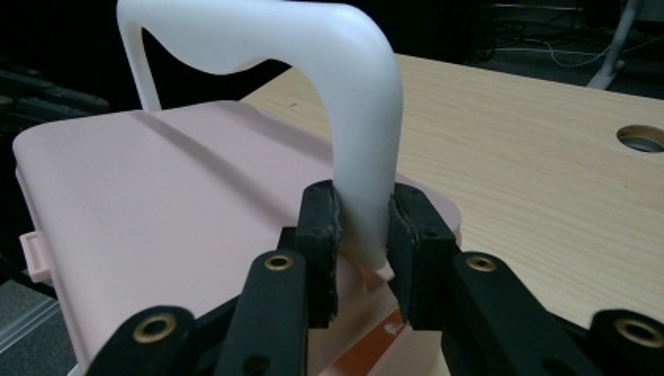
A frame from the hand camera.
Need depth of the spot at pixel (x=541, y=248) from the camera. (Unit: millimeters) roughly 302 millimeters
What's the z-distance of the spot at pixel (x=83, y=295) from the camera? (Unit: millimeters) roughly 93 millimeters
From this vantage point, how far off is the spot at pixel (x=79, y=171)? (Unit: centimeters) roughly 16.8 centimeters
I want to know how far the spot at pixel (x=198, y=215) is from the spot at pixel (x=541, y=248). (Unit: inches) roughly 11.7 inches
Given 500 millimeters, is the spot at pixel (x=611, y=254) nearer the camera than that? yes
